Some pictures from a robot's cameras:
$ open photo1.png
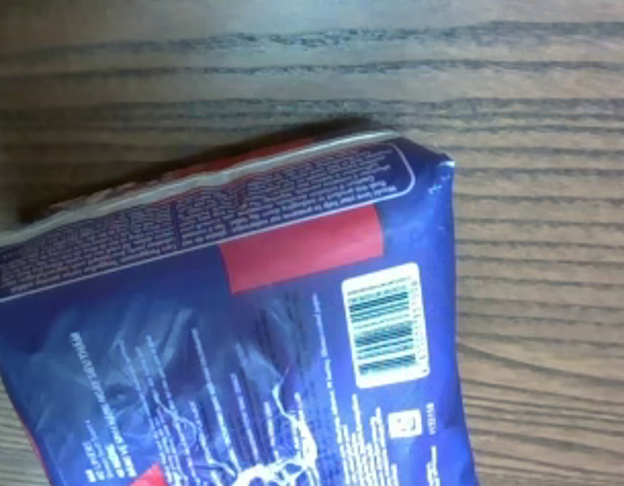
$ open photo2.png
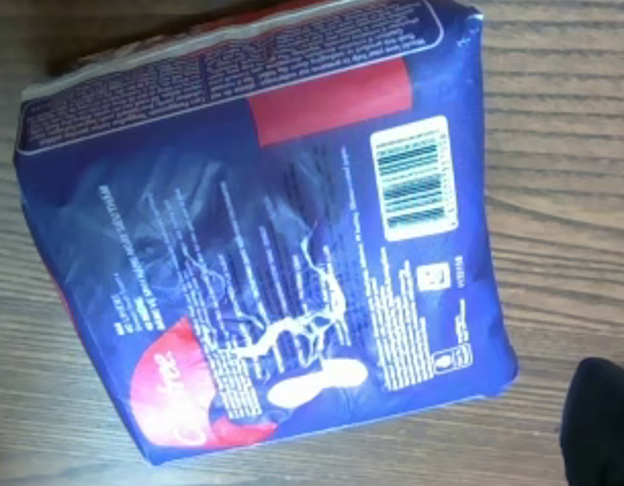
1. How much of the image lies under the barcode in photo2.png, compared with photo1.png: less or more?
more
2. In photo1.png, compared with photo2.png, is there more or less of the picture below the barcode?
less
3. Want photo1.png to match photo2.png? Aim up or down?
down
